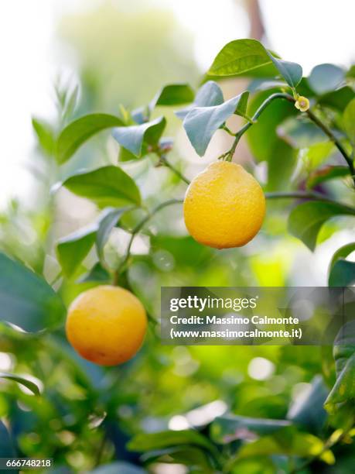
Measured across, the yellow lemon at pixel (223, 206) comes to 0.067 m.
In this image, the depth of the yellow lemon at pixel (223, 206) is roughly 0.678 m.
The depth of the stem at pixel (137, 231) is 0.805 m.
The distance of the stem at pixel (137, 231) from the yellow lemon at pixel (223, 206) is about 0.148 m.
